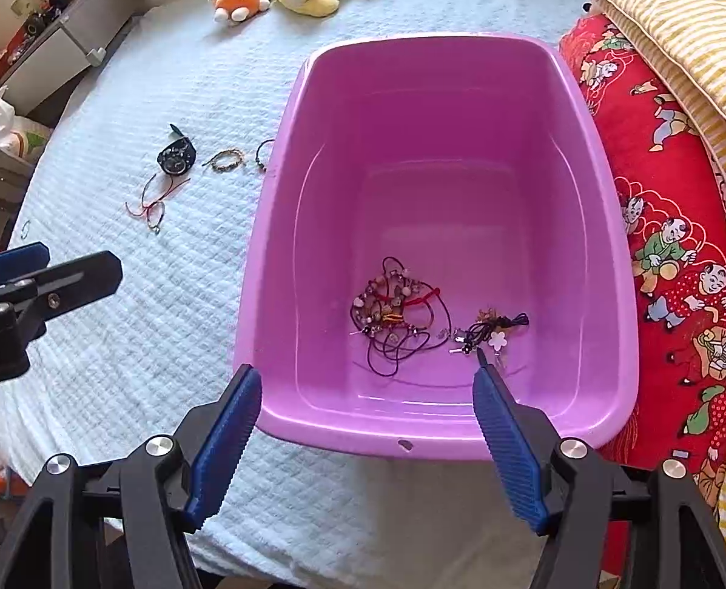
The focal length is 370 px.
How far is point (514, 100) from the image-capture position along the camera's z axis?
33.6cm

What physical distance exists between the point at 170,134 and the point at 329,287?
50.9 cm

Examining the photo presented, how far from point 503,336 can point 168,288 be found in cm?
44.5

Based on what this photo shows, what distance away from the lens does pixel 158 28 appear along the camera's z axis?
81.2cm

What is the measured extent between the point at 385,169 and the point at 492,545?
1.525 ft

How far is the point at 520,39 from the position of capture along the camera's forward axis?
0.271m

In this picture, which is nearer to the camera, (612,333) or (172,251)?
(612,333)

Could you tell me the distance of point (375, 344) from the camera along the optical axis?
402mm

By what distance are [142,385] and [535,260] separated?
1.750 feet

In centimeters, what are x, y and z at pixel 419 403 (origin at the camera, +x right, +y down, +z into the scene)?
(5.9, 11.4, 37.6)

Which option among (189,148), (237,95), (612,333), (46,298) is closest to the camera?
(46,298)

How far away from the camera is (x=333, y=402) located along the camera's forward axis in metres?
0.341

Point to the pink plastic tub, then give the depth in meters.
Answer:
(617,309), 0.189 meters

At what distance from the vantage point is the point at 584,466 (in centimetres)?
6.6

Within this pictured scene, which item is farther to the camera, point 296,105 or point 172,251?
point 172,251

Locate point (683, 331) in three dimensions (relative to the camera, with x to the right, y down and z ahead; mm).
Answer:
(206, 26, 174)

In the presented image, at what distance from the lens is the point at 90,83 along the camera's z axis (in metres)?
0.808

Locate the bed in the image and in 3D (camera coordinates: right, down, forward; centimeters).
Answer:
(135, 345), at (-33.5, 7.7, 47.3)

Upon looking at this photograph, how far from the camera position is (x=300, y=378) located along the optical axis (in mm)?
290
